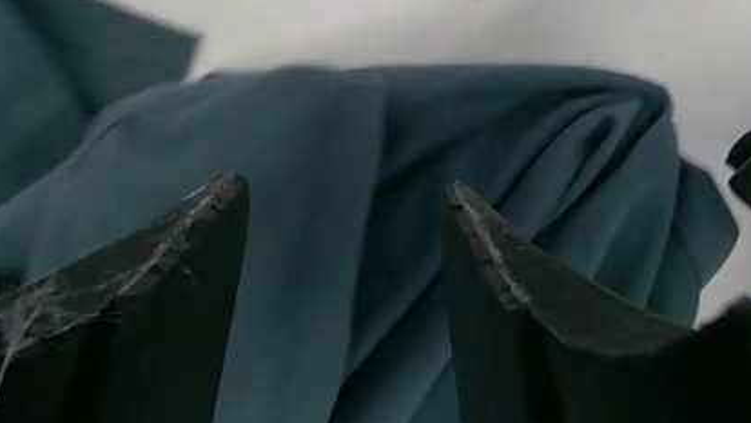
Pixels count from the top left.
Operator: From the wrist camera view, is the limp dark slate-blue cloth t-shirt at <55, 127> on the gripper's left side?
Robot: yep
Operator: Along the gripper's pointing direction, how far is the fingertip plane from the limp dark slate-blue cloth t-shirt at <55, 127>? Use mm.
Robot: 87
